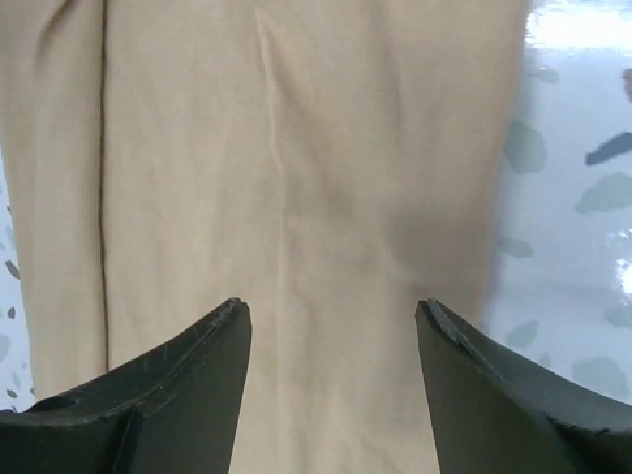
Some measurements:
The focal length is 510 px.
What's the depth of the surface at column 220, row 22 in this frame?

Approximately 20.3 cm.

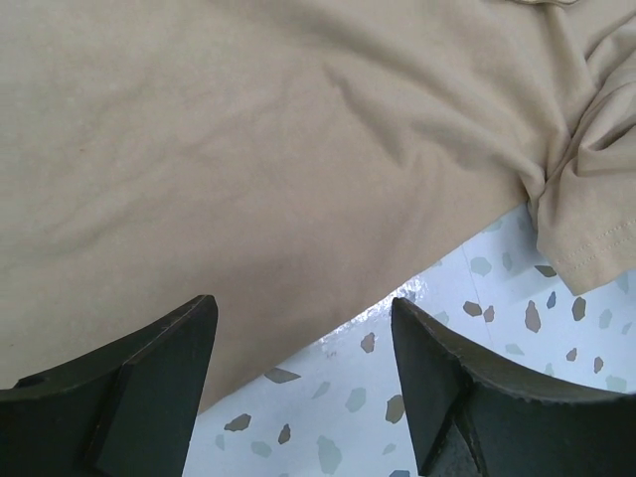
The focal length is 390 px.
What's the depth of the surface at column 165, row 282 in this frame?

Approximately 18.5 cm.

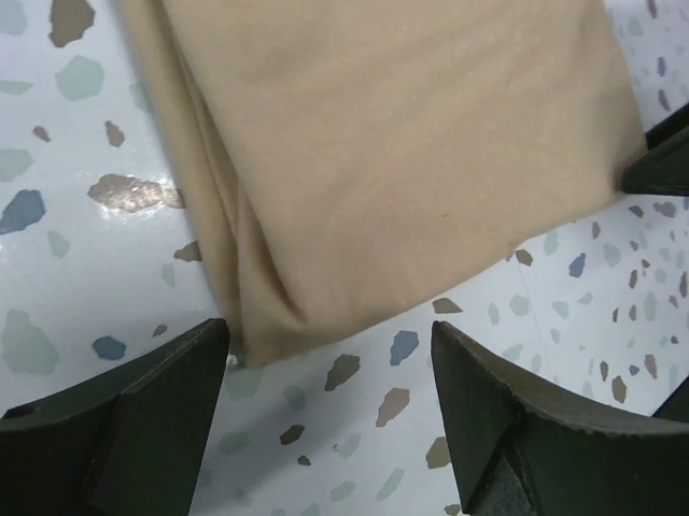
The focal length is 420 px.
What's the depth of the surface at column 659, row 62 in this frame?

Approximately 31.2 cm.

